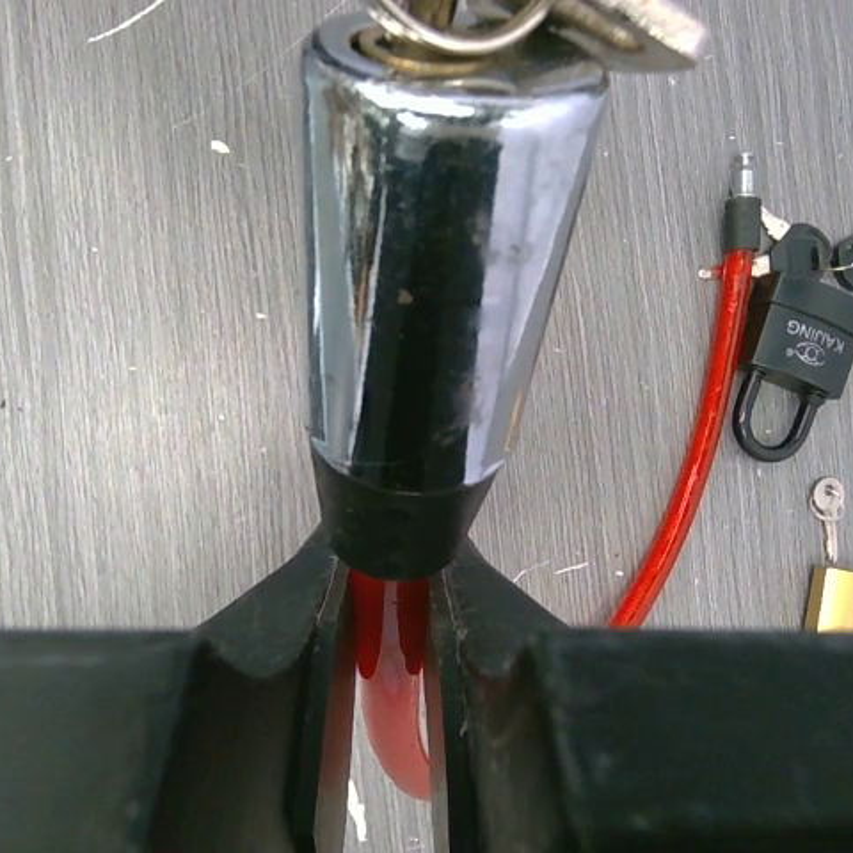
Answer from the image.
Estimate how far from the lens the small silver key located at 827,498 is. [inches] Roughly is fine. 14 inches
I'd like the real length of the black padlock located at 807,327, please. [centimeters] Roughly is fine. 9 centimeters
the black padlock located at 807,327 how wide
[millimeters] 52 millimeters
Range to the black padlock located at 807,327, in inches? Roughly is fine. 13 inches
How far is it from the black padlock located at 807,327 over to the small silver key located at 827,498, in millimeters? 92 millimeters
